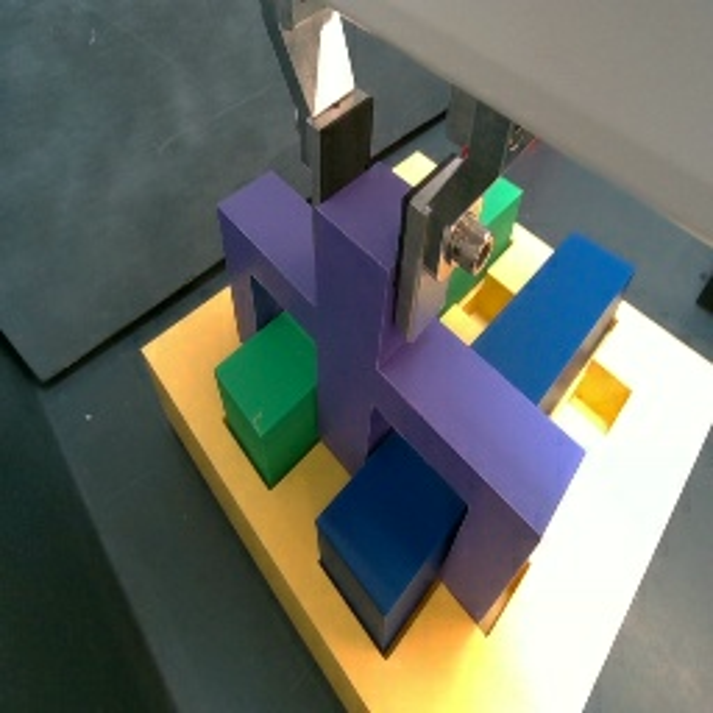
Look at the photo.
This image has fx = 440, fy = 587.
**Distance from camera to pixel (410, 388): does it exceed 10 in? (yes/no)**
No

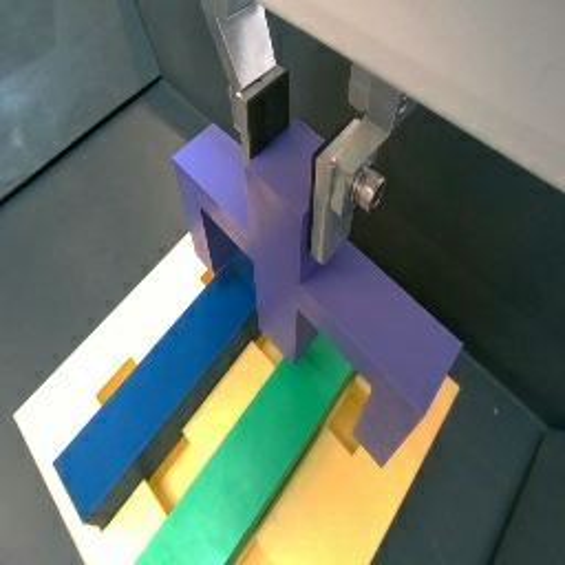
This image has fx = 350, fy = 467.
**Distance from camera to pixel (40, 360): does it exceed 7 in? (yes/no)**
Yes

